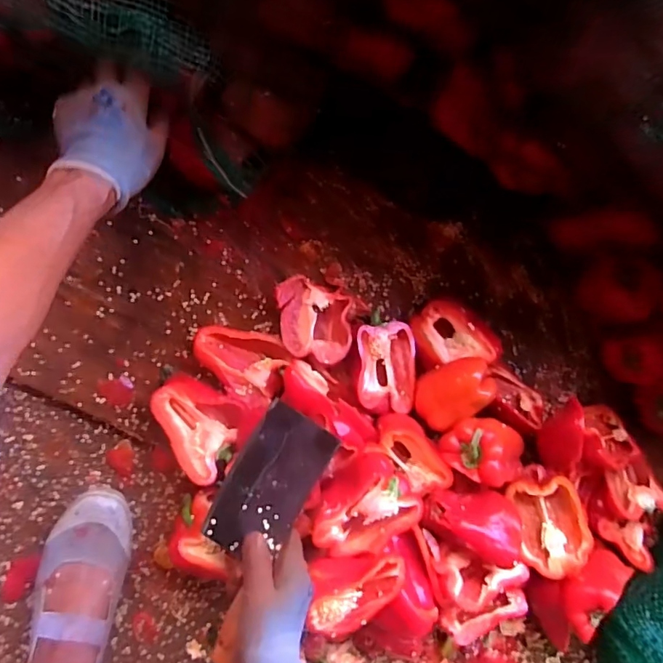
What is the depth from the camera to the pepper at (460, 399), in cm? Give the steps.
Opposite edges: (415, 411), (490, 371)
Physical size parallel to the image plane ≈ 9.7 cm
Size in pixels = √((490 - 415)² + (411 - 371)²) = 85 px
Focal length ≈ 500 px
Distance from the camera = focal length · physical size / size in pixels = 500 · 9.7 / 85 = 57.1 cm
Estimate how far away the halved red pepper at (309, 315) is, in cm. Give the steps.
Opposite edges: (302, 275), (302, 358)
Physical size parallel to the image plane ≈ 9.6 cm
Size in pixels = 358 - 275 = 83 px
Distance from the camera = focal length · physical size / size in pixels = 500 · 9.6 / 83 = 57.8 cm
